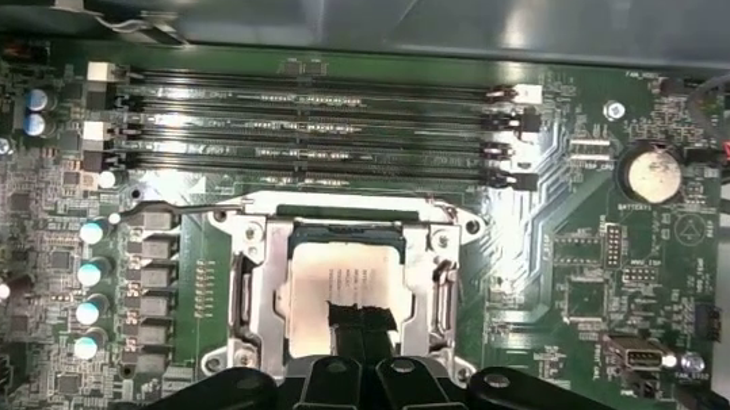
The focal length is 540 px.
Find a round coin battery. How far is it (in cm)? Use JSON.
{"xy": [652, 173], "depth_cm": 20.0}
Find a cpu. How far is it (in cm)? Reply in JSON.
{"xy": [325, 276], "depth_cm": 19.5}
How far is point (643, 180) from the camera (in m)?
0.200
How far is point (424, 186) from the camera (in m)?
0.203
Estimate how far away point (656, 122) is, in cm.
20.7
